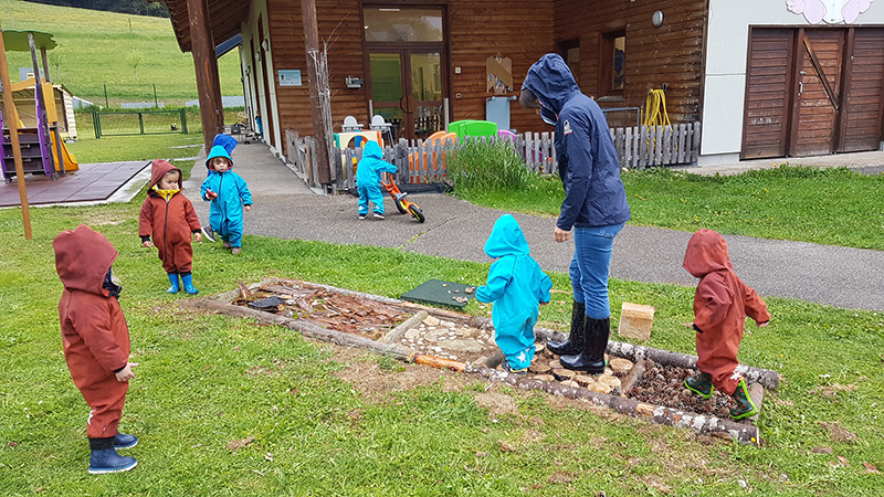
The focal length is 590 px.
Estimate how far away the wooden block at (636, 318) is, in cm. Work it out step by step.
Edge pixels: (638, 304), (633, 338)
Physical size ≈ 26.1 cm
Size in pixels = √((638 - 633)² + (338 - 304)²) = 34 px
Distance = focal length · physical size / size in pixels = 590 · 26.1 / 34 = 452.9 cm
